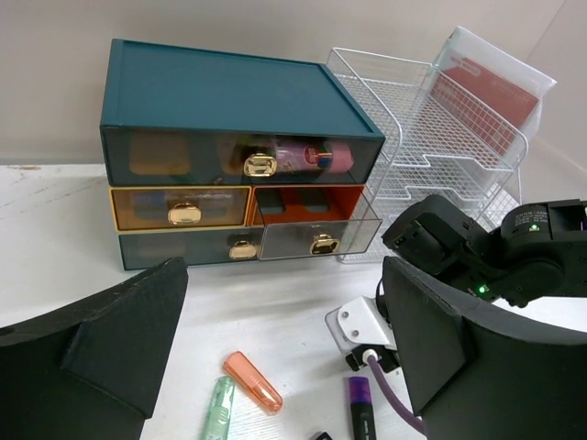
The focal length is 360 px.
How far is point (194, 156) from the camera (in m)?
0.40
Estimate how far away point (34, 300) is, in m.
0.44
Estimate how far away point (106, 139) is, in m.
0.35
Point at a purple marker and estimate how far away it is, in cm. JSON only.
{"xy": [361, 407], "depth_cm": 42.1}
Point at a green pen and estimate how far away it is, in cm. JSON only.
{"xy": [221, 403], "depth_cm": 39.3}
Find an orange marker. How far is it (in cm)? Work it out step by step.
Position in the image: (239, 367)
Edges: (228, 357), (280, 408)
Apparent span = √((280 − 228)² + (408 − 357)²) = 73 px
Real span ≈ 8.3 cm
Distance = focal length × real span / apparent span = 360 × 8.3 / 73 = 40.9 cm
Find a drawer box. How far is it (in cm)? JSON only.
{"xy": [193, 116], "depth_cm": 39.0}
